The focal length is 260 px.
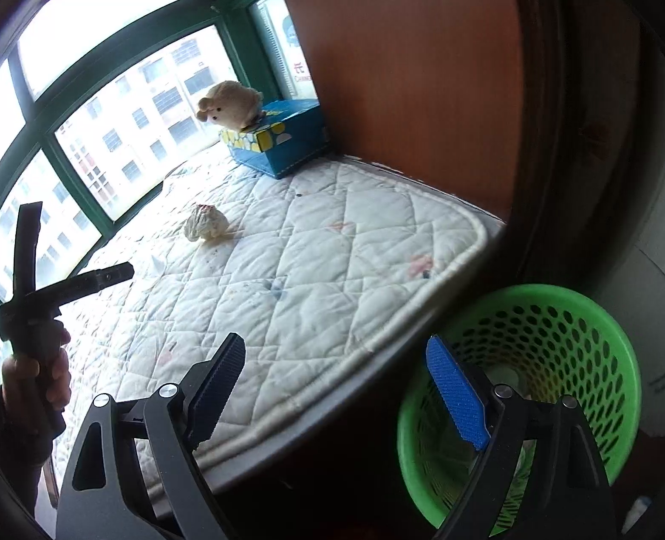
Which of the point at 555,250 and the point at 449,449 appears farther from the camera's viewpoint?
the point at 555,250

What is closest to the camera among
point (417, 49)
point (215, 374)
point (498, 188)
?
point (215, 374)

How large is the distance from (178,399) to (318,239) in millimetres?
233

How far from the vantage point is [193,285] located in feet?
1.00

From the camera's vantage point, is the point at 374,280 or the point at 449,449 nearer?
the point at 374,280

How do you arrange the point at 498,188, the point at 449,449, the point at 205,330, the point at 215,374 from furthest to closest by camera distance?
the point at 449,449 > the point at 205,330 > the point at 498,188 > the point at 215,374

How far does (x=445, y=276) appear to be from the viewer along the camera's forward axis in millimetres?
203

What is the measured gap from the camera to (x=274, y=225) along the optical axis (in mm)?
327

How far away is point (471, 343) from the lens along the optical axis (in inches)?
10.68

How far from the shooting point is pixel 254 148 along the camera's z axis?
36.0 centimetres

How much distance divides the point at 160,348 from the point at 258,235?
0.19 metres

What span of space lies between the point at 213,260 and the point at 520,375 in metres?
0.48

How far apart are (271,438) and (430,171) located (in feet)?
1.03

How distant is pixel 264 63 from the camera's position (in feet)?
1.92

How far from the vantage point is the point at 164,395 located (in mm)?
65

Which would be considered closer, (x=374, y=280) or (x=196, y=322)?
(x=374, y=280)

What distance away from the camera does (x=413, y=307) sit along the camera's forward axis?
200 mm

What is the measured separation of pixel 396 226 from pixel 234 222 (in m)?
0.23

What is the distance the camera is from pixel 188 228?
32.4 cm

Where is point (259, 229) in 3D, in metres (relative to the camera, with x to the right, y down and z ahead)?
(-0.096, -0.053, 0.332)

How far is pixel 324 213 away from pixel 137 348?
0.30m

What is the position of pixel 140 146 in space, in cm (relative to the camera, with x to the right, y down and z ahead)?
(-56.5, -35.9, 55.2)

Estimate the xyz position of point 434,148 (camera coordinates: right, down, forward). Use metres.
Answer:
(0.111, -0.132, 0.248)
